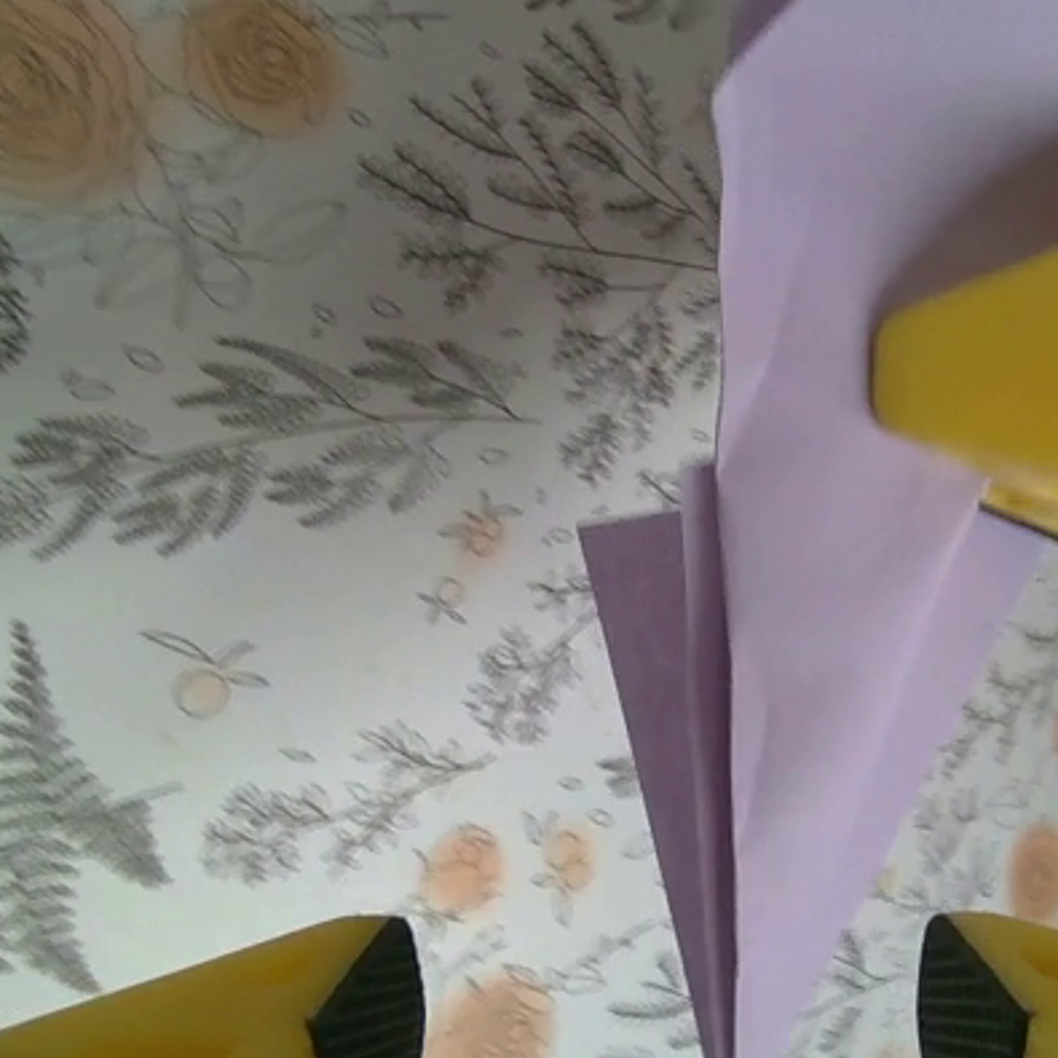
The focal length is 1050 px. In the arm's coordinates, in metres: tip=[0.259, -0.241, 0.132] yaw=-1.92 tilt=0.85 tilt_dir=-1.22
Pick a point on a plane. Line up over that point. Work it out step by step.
Plane: pixel (828, 606)
Where the gripper would land: (221, 809)
Offset right in the image ≈ 0.039 m
Offset up in the image ≈ 0.032 m
Image right, in the arm's axes = (cos(yaw), sin(yaw)) = (cos(-1.92), sin(-1.92)) = (-0.342, -0.940)
Image up, in the arm's axes = (-sin(yaw), cos(yaw)) = (0.940, -0.342)
Move = offset right · image right + offset up · image up = 0.039 · (-0.342, -0.940) + 0.032 · (0.940, -0.342) = (0.017, -0.048) m
Target = tip + move = (0.259, -0.241) + (0.017, -0.048) = (0.276, -0.289) m
Length of the move = √(0.017² + (-0.048)²) = 0.051 m
Lined up to begin with (within 0.02 m)? 0.051 ≥ 0.02, so no
